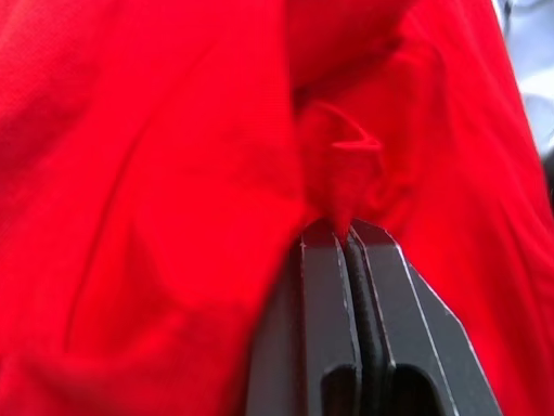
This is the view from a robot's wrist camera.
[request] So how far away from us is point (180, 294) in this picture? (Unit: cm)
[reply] It's roughly 6.8 centimetres from the lens.
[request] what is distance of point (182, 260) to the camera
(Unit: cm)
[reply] Roughly 7.3 centimetres from the viewpoint.
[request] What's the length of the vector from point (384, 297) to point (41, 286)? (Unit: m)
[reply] Roughly 0.063 metres in a straight line.
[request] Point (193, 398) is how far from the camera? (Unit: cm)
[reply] Around 6.4 centimetres.
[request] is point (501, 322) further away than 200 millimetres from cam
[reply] no
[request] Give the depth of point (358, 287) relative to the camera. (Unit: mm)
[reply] Somewhere near 68 millimetres.
